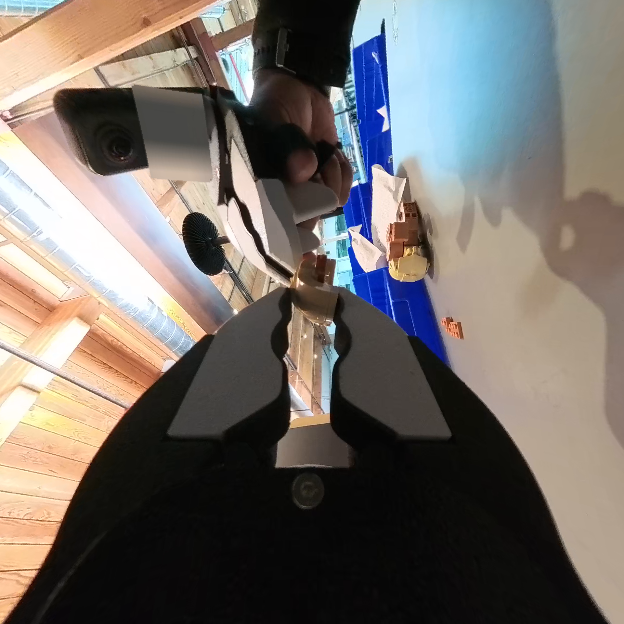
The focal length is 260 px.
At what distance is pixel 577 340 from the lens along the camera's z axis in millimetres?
104

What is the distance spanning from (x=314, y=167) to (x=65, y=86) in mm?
3613

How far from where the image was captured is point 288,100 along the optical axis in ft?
0.621

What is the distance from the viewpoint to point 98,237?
2.073 meters

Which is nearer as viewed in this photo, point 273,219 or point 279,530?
point 279,530

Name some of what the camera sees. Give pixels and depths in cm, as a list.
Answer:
- small tan lego assembly [314,304]: 11.6 cm
- white table [506,337]: 16.2 cm

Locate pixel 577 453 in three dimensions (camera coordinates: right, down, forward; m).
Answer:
(0.117, 0.062, 0.116)

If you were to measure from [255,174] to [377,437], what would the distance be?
142 millimetres

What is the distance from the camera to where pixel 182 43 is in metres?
4.443

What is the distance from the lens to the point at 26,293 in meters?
2.030

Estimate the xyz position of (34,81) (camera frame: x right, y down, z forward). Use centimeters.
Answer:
(-136.6, -113.7, 129.0)

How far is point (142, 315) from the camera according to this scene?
205.5 cm

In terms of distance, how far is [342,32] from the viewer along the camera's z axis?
19.5 centimetres

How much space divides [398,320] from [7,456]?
108.89 inches

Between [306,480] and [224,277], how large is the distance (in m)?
4.831

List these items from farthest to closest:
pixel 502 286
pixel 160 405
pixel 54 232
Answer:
pixel 54 232
pixel 502 286
pixel 160 405

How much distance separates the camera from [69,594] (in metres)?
0.038

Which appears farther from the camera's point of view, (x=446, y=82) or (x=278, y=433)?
(x=446, y=82)
